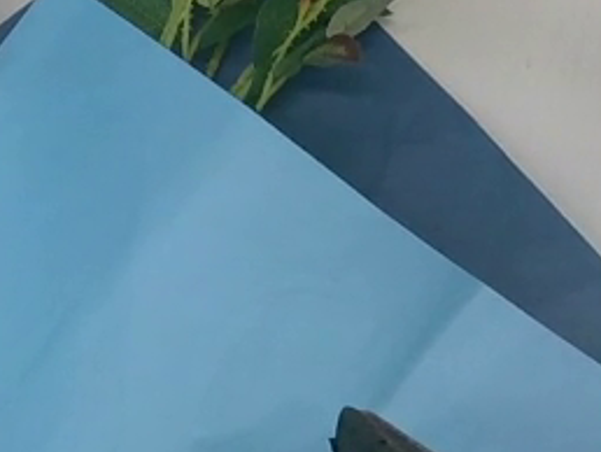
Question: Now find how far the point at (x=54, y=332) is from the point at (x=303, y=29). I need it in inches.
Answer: 7.2 in.

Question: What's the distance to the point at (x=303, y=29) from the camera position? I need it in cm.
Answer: 41.9 cm.

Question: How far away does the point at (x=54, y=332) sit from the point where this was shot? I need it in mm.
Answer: 427 mm.

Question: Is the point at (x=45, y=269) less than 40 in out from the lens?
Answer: Yes.

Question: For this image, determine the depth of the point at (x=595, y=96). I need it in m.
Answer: 0.422 m.

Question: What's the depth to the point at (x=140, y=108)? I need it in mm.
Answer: 435 mm.

